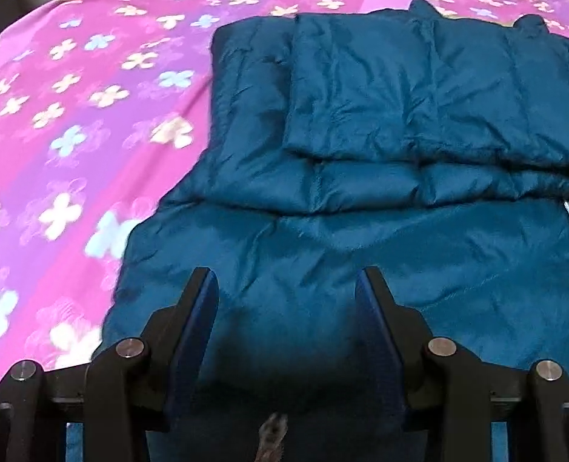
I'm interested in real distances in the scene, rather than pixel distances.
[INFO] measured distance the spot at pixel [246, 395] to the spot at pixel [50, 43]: 52.4 cm.
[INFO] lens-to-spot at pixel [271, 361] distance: 15.5 cm.
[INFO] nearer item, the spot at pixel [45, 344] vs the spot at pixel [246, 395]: The spot at pixel [246, 395].
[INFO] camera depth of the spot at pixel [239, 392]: 14.9 cm.
